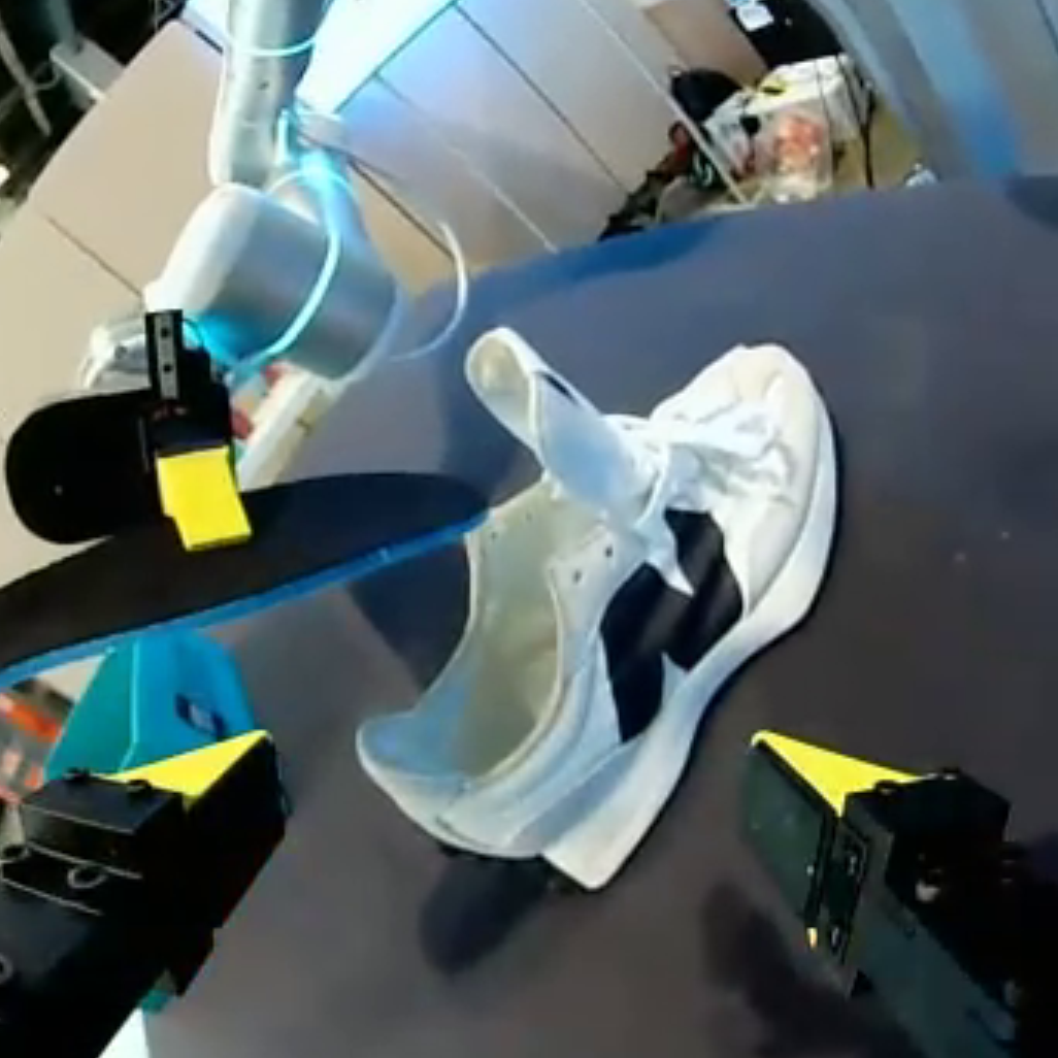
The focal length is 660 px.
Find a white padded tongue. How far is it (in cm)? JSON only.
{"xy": [576, 450], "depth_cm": 22.9}
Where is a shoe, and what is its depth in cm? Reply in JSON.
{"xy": [666, 542], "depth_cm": 26.1}
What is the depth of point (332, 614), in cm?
61.5
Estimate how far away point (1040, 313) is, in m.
0.253
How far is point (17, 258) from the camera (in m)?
1.693
